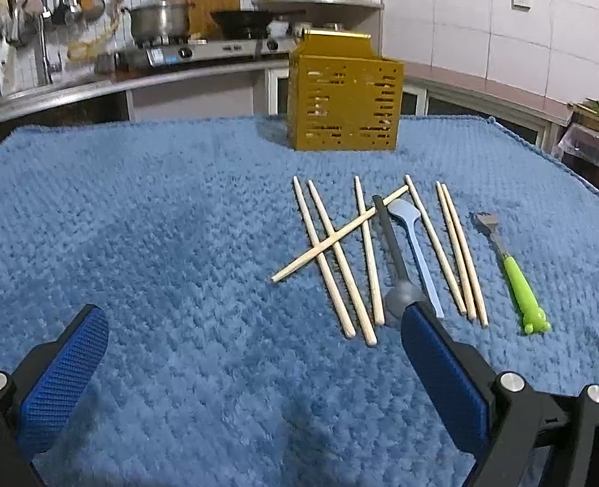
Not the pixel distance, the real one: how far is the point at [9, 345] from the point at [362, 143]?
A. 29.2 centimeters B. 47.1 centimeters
B. 47.1 centimeters
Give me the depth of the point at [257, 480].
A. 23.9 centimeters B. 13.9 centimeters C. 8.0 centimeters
B. 13.9 centimeters
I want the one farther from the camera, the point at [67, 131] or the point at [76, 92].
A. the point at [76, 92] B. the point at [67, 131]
A. the point at [76, 92]
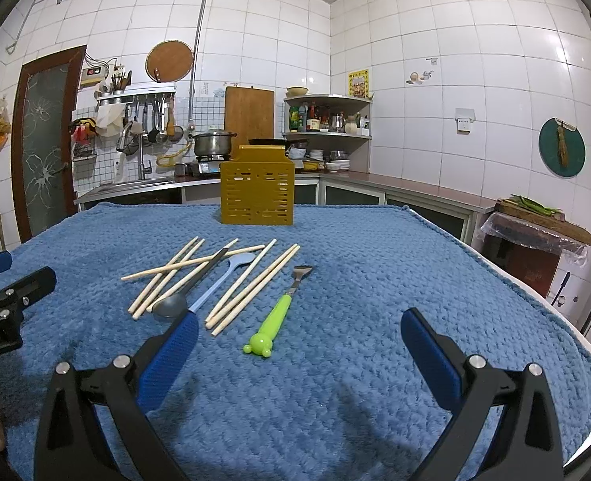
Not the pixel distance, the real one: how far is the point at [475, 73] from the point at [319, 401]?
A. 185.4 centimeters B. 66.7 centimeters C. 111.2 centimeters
A. 185.4 centimeters
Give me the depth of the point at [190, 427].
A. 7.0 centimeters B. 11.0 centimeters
B. 11.0 centimeters
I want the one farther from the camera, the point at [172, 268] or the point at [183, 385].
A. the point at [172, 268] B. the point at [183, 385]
A. the point at [172, 268]
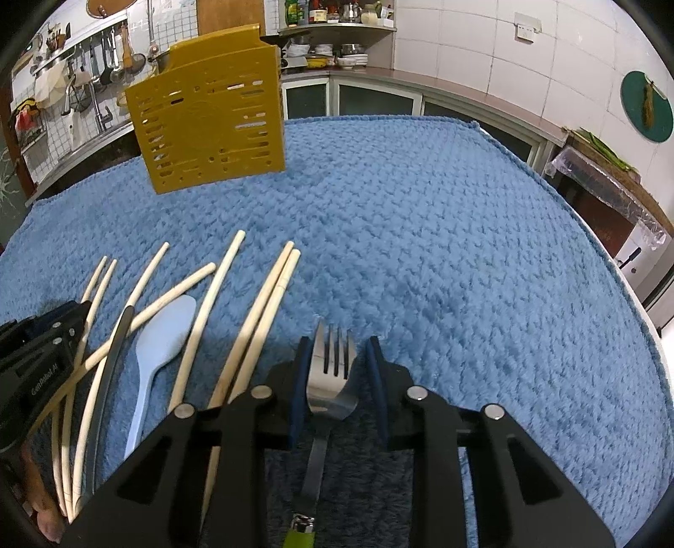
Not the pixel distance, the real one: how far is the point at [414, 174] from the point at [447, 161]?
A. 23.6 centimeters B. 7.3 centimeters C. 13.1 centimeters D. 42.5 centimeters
B. 7.3 centimeters
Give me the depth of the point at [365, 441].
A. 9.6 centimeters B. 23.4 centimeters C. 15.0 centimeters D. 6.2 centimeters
A. 9.6 centimeters
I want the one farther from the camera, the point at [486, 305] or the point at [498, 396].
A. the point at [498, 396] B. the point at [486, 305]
B. the point at [486, 305]
